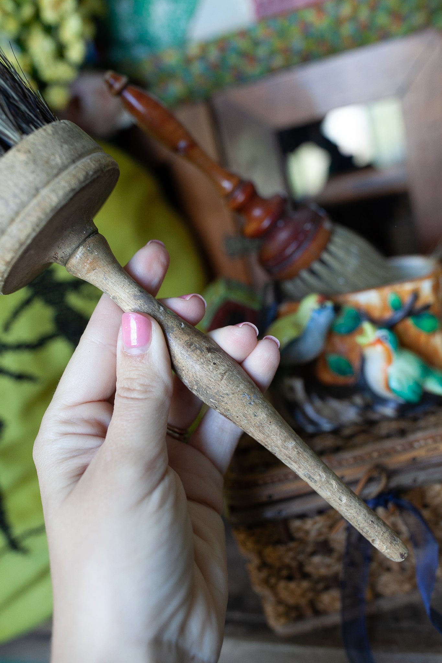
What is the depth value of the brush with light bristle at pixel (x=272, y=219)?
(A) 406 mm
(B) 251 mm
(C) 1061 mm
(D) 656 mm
(A)

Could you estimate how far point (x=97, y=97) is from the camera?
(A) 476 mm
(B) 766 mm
(A)

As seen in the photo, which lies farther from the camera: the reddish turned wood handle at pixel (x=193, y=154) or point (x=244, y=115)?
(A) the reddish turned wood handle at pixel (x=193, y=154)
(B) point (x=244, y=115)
(B)

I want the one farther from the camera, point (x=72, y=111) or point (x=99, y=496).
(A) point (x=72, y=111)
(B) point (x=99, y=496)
(A)

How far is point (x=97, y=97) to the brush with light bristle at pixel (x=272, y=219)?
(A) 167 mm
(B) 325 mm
(A)

